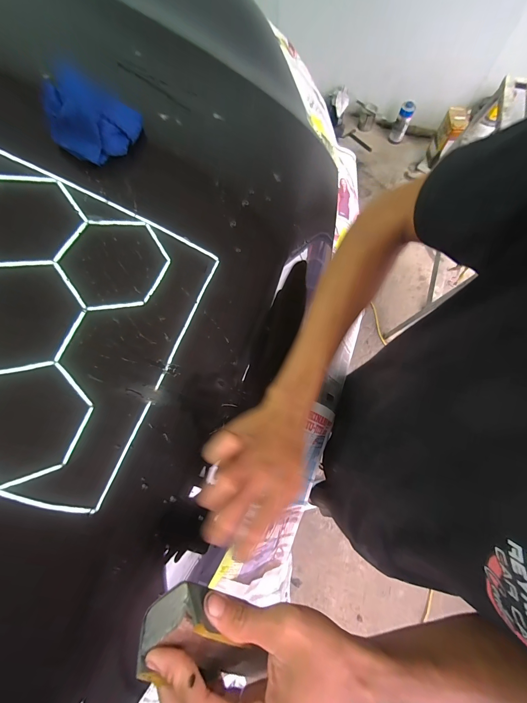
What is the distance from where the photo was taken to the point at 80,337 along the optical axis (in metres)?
1.039

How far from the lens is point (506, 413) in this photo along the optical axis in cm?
22.7

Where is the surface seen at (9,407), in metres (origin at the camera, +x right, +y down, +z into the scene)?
(-0.957, 0.210, 1.090)

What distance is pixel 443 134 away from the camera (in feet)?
5.461

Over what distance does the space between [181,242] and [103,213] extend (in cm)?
30.6

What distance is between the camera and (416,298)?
1.648 m

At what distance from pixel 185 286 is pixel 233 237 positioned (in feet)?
1.728

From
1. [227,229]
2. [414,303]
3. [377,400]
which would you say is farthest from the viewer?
[414,303]

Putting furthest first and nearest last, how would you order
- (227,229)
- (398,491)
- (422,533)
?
(227,229), (398,491), (422,533)

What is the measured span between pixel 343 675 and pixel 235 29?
0.832 m

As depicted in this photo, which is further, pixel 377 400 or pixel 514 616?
pixel 377 400

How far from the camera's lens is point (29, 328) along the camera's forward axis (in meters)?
1.007

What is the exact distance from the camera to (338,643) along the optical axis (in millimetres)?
212

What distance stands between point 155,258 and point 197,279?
0.192 metres

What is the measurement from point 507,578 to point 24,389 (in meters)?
1.468

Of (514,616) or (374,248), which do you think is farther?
(374,248)

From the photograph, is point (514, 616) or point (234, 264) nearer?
point (514, 616)

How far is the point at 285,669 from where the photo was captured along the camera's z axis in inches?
7.60

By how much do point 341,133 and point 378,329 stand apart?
4.868 feet

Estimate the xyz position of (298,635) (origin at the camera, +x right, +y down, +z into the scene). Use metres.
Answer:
(0.024, 0.198, 0.201)

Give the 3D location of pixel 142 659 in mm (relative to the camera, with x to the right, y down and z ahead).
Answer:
(-84, 212, 199)

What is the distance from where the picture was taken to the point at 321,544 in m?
1.301

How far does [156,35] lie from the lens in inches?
16.58
